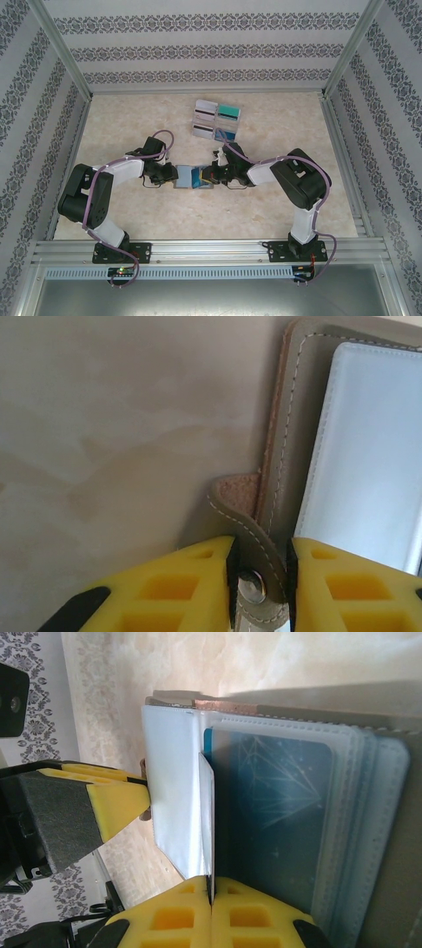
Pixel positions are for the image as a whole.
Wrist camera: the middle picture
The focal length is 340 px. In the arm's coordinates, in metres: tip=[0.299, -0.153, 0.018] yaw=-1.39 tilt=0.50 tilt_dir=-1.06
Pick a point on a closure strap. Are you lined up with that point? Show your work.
Closure strap: pixel (248, 517)
Spot straight below the gripper: (262, 552)
Error right in the picture ≈ -0.005 m
Error up in the picture ≈ 0.012 m
Picture right, in the arm's axes = (cos(yaw), sin(yaw)) = (cos(-1.39), sin(-1.39)) = (0.180, -0.984)
Picture up, in the arm's axes = (-sin(yaw), cos(yaw)) = (0.984, 0.180)
Move = error right × picture right + error up × picture up = -0.005 × (0.180, -0.984) + 0.012 × (0.984, 0.180) = (0.011, 0.007) m
New position = tip + move = (0.299, -0.153) + (0.011, 0.007) = (0.310, -0.146) m
Distance to move = √(0.011² + 0.007²) = 0.013 m
Lined up (within 0.02 m)? 0.013 < 0.02, so yes
